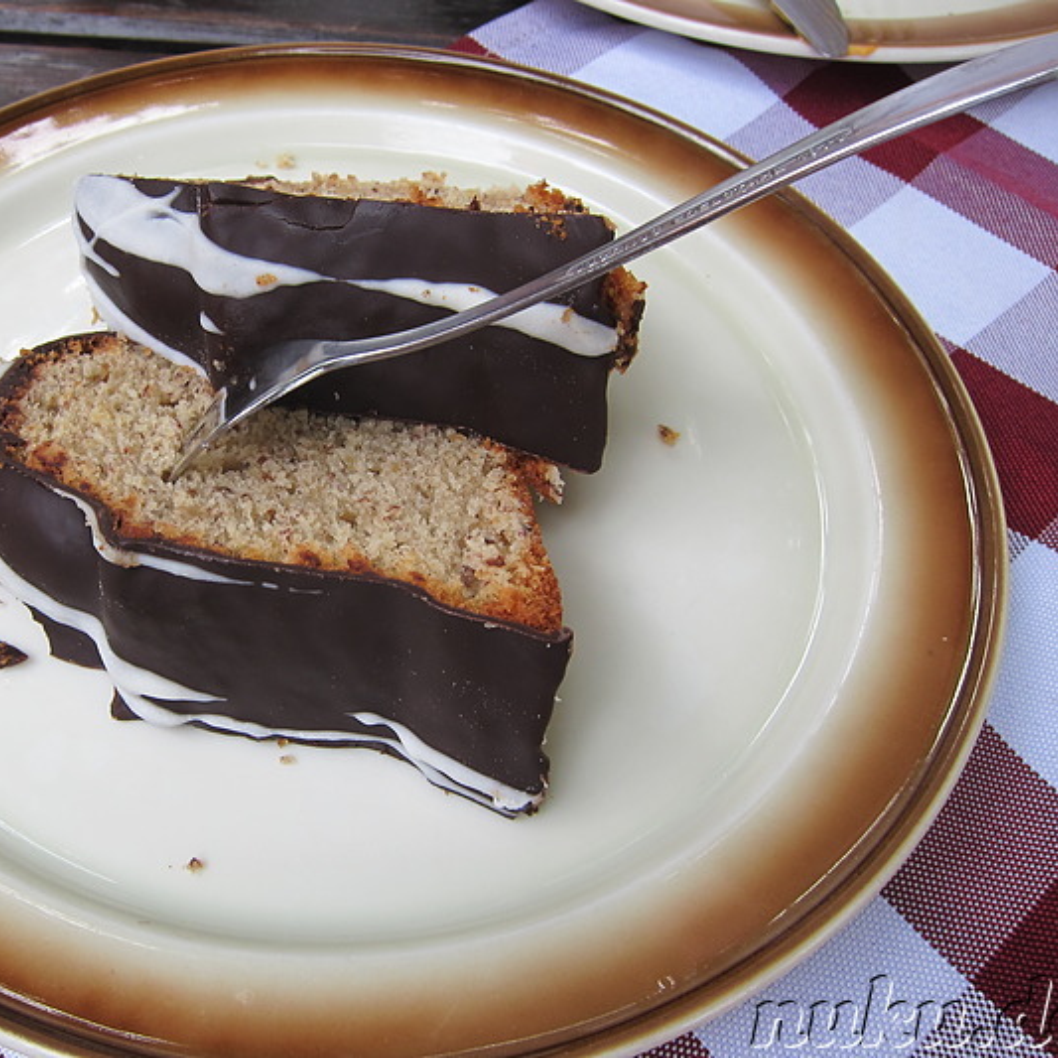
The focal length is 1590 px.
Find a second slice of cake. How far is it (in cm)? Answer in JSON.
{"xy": [372, 286], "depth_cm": 26.2}
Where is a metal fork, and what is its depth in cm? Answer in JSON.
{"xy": [660, 231], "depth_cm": 24.7}
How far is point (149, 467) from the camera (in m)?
0.266
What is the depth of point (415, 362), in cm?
26.7
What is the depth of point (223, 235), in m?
0.265
